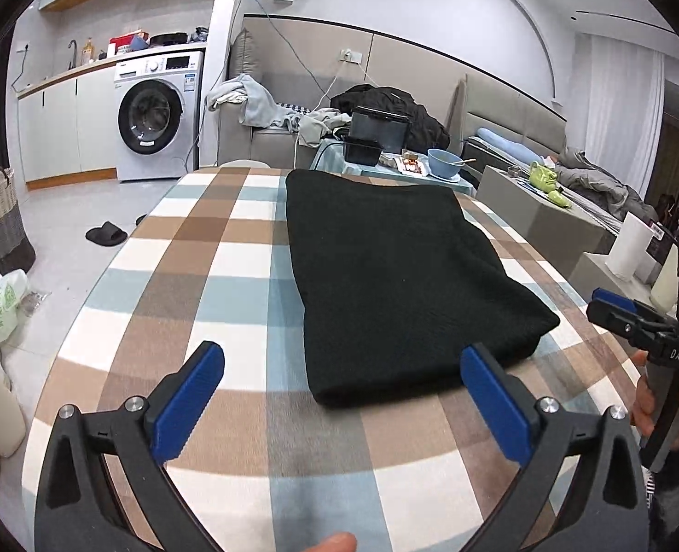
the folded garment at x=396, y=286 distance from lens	10.5 inches
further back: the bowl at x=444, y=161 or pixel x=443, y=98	pixel x=443, y=98
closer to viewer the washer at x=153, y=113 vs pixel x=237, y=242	pixel x=237, y=242
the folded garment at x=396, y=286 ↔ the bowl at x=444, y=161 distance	39.1 inches
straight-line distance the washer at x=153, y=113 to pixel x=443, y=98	97.1 inches
